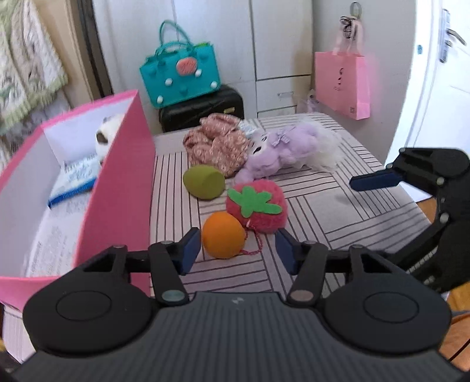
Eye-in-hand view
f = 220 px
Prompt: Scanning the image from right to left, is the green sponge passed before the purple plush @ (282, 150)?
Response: no

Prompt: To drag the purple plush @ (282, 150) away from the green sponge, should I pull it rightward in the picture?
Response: yes

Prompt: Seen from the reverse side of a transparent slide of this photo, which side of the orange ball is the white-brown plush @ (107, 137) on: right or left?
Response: right

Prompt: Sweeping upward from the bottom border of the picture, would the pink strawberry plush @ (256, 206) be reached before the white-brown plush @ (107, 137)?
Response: yes

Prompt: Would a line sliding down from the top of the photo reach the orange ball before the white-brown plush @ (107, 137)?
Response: no

